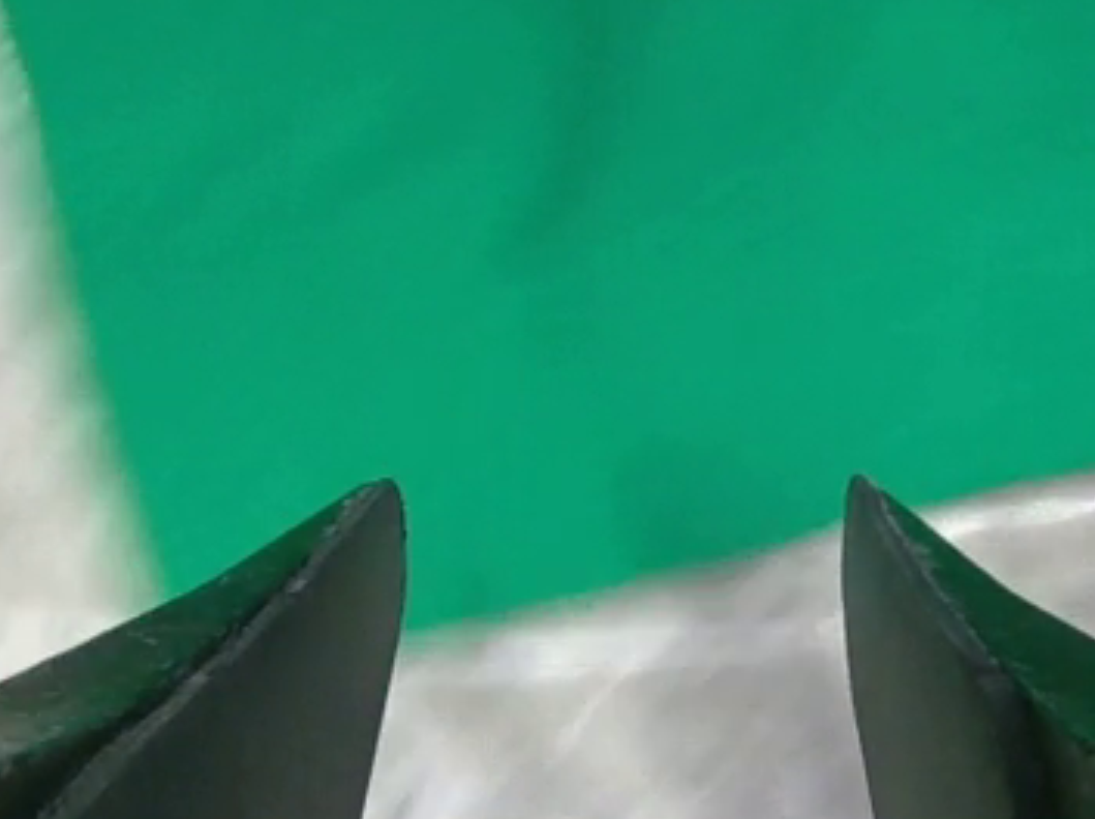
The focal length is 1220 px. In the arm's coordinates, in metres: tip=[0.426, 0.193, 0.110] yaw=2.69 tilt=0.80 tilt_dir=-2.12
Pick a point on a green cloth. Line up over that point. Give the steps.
Green cloth: pixel (640, 82)
Going straight down, the gripper lands at: (595, 419)
Gap right in the image ≈ 0.010 m
Gap up in the image ≈ 0.065 m
Image right, in the arm's axes = (cos(yaw), sin(yaw)) = (cos(2.69), sin(2.69)) = (-0.900, 0.436)
Image up, in the arm's axes = (-sin(yaw), cos(yaw)) = (-0.436, -0.900)
Move = gap right × image right + gap up × image up = 0.010 × (-0.900, 0.436) + 0.065 × (-0.436, -0.900) = (-0.037, -0.054) m
Target = tip + move = (0.426, 0.193) + (-0.037, -0.054) = (0.389, 0.139) m
Length of the move = √((-0.037)² + (-0.054)²) = 0.065 m
Lined up already (within 0.02 m)? 0.065 ≥ 0.02, so no
